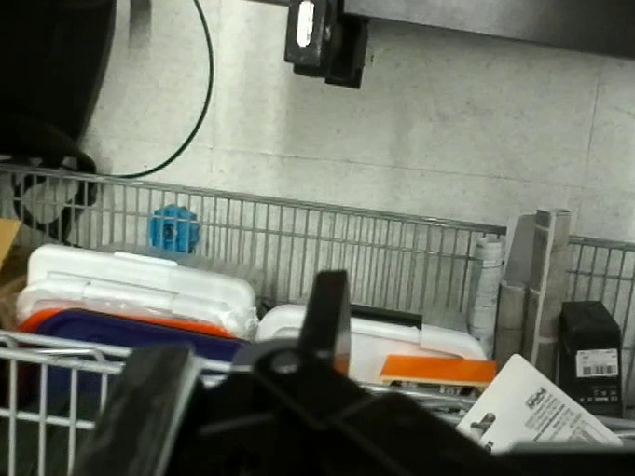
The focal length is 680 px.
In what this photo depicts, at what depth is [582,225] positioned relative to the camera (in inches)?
41.28

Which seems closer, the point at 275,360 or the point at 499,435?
the point at 275,360

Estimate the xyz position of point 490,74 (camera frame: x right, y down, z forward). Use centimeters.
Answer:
(26.7, -25.6, 103.4)

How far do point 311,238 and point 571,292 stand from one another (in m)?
0.400

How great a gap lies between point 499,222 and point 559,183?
113 mm

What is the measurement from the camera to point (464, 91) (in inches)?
41.21

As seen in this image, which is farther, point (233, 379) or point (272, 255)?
point (272, 255)

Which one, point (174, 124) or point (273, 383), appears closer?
point (273, 383)

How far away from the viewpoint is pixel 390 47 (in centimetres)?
105.4

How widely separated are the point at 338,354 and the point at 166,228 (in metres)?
1.044

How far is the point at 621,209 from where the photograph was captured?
1.030 m

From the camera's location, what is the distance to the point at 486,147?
3.470 feet

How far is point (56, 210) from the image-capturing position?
1181 millimetres

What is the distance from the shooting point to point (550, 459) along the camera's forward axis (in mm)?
93

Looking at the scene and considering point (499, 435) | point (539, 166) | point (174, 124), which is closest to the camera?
point (499, 435)

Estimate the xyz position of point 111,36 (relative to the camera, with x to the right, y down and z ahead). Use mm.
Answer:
(-319, -317, 1125)

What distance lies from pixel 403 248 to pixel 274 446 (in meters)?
0.933

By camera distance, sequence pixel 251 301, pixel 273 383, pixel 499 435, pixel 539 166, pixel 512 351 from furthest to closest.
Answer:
1. pixel 539 166
2. pixel 512 351
3. pixel 251 301
4. pixel 499 435
5. pixel 273 383

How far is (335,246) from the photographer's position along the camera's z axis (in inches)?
42.15

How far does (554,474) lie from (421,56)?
1.019 metres

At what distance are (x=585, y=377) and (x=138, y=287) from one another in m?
0.575

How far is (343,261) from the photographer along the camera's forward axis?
1075mm

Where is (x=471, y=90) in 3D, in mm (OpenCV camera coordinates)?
(240, -231, 1044)
